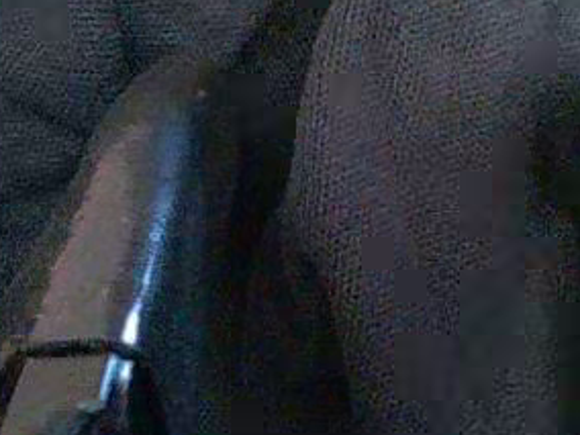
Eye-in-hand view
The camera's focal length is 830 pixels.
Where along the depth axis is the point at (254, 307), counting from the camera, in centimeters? 9.7 cm
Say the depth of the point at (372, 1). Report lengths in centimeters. 9.0 cm
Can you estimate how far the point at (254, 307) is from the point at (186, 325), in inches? 1.2 in
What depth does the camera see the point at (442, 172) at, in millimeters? 97 mm
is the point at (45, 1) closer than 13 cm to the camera yes
